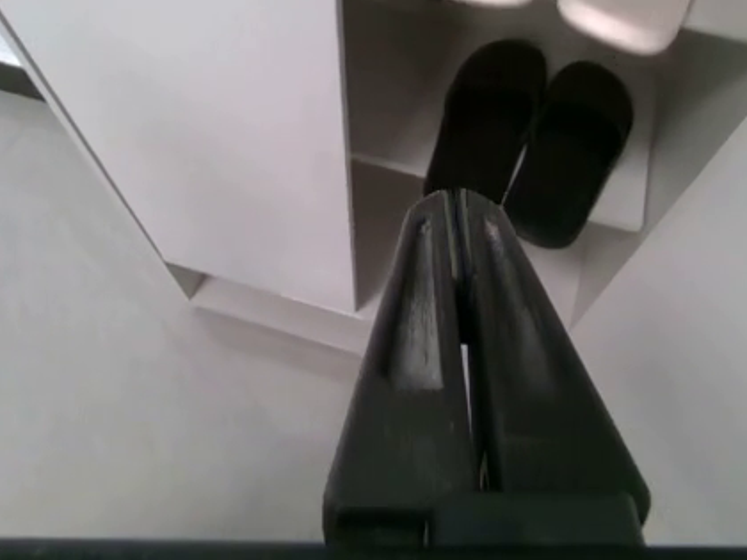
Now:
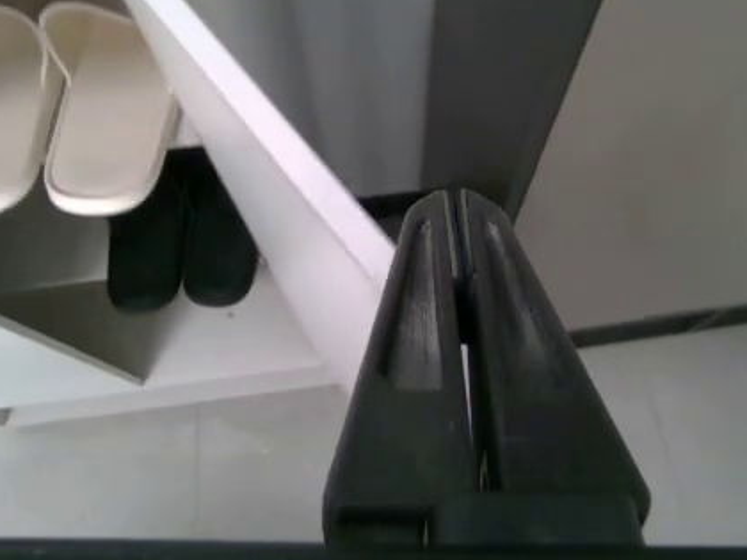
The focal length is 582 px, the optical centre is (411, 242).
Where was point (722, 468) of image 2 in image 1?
out of view
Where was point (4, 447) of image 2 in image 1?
[188, 318]
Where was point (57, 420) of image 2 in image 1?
[244, 314]
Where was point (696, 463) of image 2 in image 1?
out of view
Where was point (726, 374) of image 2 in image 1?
out of view
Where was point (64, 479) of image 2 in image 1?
[230, 372]
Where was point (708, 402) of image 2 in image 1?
out of view
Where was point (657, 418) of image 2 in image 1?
out of view
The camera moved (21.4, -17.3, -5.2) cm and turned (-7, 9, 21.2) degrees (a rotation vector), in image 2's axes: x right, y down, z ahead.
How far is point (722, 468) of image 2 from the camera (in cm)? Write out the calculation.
Same point in image 1: out of view, so can't triangulate
Depth by eye ≈ 97.1 cm
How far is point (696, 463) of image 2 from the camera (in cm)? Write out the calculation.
Same point in image 1: out of view, so can't triangulate
Depth by eye ≈ 97.0 cm
